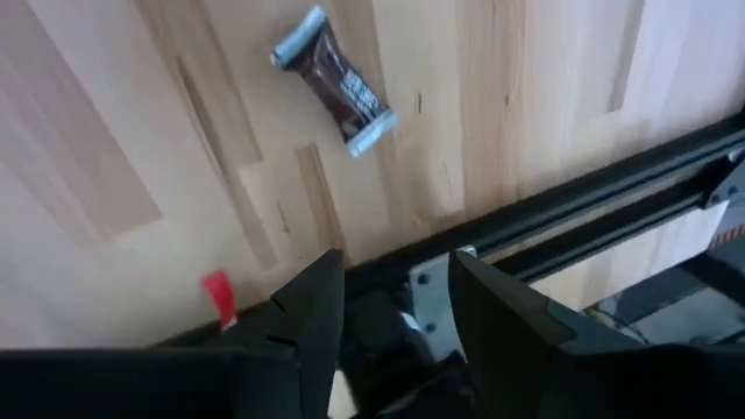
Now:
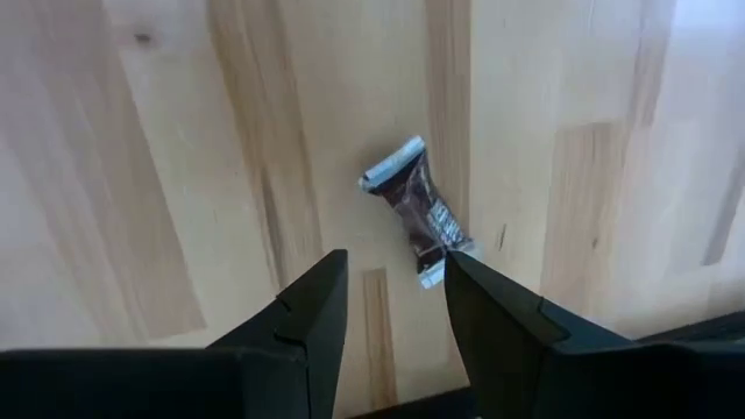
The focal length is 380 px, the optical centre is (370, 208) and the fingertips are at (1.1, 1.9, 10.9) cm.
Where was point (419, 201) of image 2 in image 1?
[329, 72]
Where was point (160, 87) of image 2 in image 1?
out of view
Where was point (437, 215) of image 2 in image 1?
[350, 85]
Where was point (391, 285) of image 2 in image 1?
[324, 159]
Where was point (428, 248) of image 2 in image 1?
[349, 118]
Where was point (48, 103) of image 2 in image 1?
out of view
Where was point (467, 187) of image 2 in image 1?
[377, 54]
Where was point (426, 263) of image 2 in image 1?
[350, 133]
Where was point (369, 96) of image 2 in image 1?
out of view
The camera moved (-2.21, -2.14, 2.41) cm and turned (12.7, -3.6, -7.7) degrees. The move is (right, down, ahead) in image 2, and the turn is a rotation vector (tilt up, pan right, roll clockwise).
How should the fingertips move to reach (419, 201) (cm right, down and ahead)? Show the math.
Same point in image 1: (329, 72)
Lens distortion: small
Without the rotation = (329, 72) rotated by (-12.7, 3.6, 7.7) degrees = (367, 159)
Parallax in x = 367 − 419 = -52 px
Pixels from centre = 367 − 370 = -3 px
Depth = (focal length × move right − pixels from centre × move ahead) ÷ parallax = (380 × (-2.21) − (-3) × 2.41) ÷ (-52) = (-839.8 − (-7.23)) ÷ (-52) = -832.57 ÷ (-52) = 16.0 cm
Right of the camera = (x − centre x) × depth ÷ focal length = (419 − 370) × 16.0 ÷ 380 = 2.1 cm
Down from the camera = (y − centre y) × depth ÷ focal length = (201 − 208) × 16.0 ÷ 380 = -0.3 cm
From the fingertips = (right, down, depth) − fingertips = (2.1, -0.3, 16.0) − (1.1, 1.9, 10.9) = (1.0, -2.2, 5.1) cm
Would closing now pinch that exact spot? no
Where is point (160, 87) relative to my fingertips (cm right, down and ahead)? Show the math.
Same point in image 1: out of view, so can't triangulate
Estimated depth ≈ 13.7 cm
Right of the camera = (x − centre x) × depth ÷ focal length = (160 − 370) × 13.7 ÷ 380 = -7.6 cm
Down from the camera = (y − centre y) × depth ÷ focal length = (87 − 208) × 13.7 ÷ 380 = -4.4 cm
From the fingertips = (right, down, depth) − fingertips = (-7.6, -4.4, 13.7) − (1.1, 1.9, 10.9) = (-8.7, -6.3, 2.8) cm
Would closing now pinch that exact spot? no
